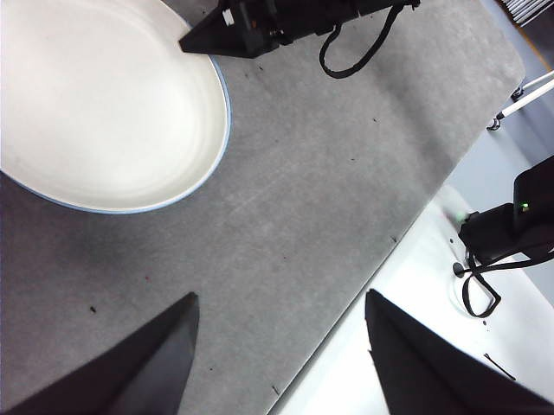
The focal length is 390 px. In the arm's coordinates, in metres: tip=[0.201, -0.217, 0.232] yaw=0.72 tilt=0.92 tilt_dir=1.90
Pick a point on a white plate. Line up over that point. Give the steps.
White plate: pixel (94, 94)
Where the gripper would land: (159, 363)
Error right in the picture ≈ -0.082 m
Error up in the picture ≈ 0.189 m
Picture right, in the arm's axes = (cos(yaw), sin(yaw)) = (cos(0.72), sin(0.72)) = (0.752, 0.659)
Picture up, in the arm's axes = (-sin(yaw), cos(yaw)) = (-0.659, 0.752)
Move = error right × picture right + error up × picture up = -0.082 × (0.752, 0.659) + 0.189 × (-0.659, 0.752) = (-0.186, 0.088) m
New position = tip + move = (0.201, -0.217) + (-0.186, 0.088) = (0.015, -0.129) m
Length of the move = √((-0.186)² + 0.088²) = 0.206 m
Already lined up (within 0.02 m)? 0.206 ≥ 0.02, so no
